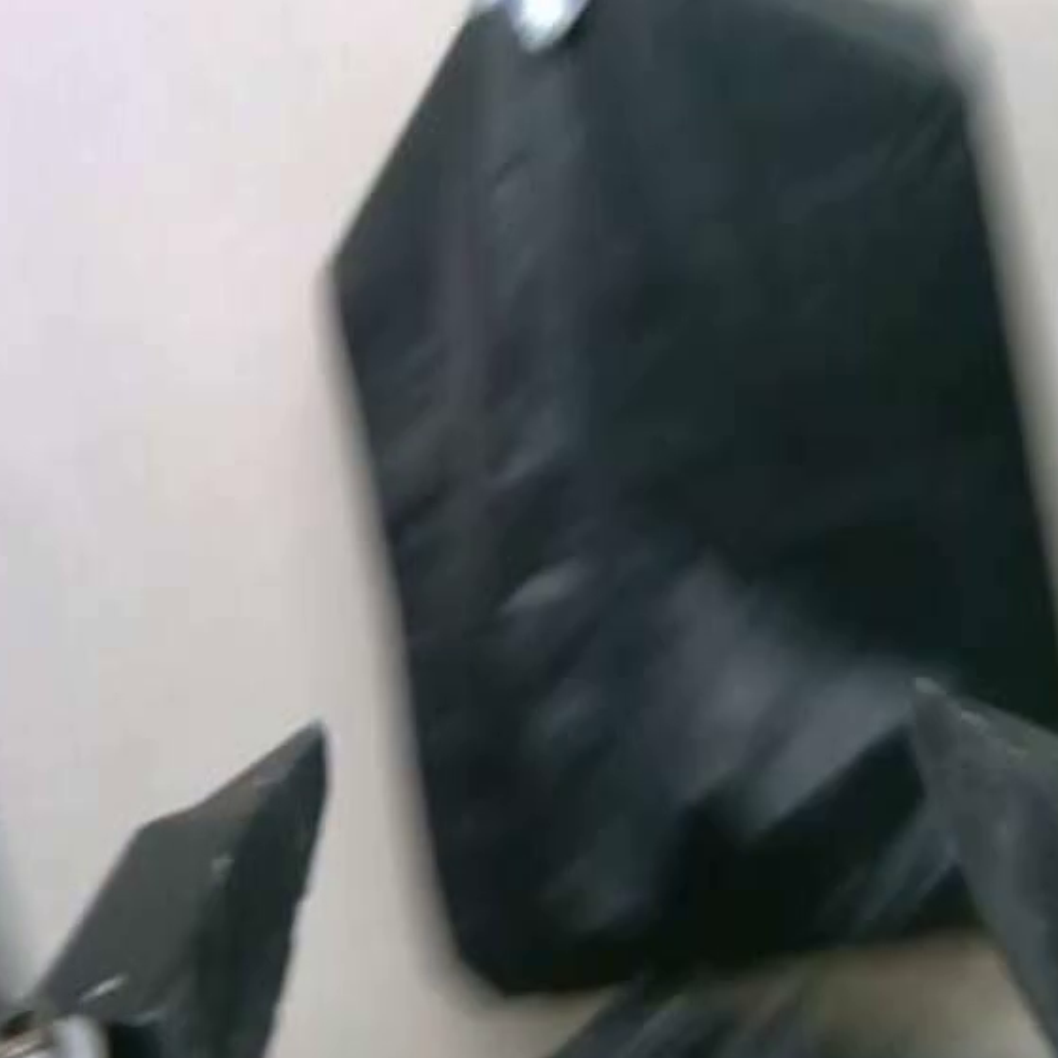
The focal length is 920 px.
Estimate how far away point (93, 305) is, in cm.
56.4
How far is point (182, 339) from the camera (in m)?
0.542
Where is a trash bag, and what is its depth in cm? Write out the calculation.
Position in the image: (663, 271)
Opposite edges: (383, 523), (1019, 411)
Size in pixels = sqrt((1019 - 383)^2 + (523 - 411)^2) = 646 px
Actual size: about 28.6 cm
Distance from the camera = focal length * actual size / size in pixels = 920 * 28.6 / 646 = 40.7 cm
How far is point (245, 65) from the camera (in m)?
0.491
